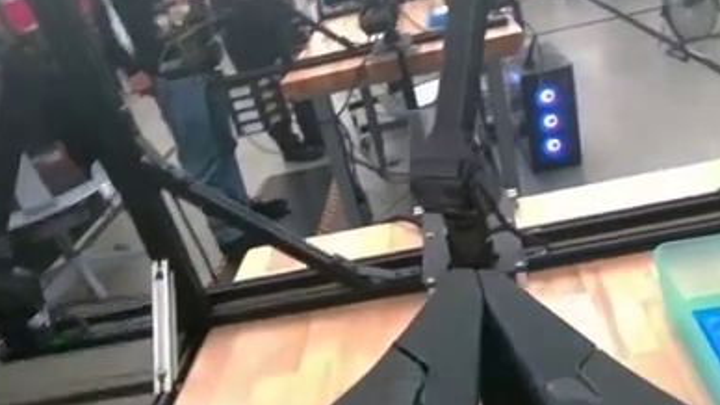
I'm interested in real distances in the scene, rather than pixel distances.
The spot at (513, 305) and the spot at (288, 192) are 312 cm apart.
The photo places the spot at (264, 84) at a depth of 211 cm.
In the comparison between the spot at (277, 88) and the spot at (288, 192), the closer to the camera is the spot at (277, 88).
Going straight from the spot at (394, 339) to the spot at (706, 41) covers 419 cm.
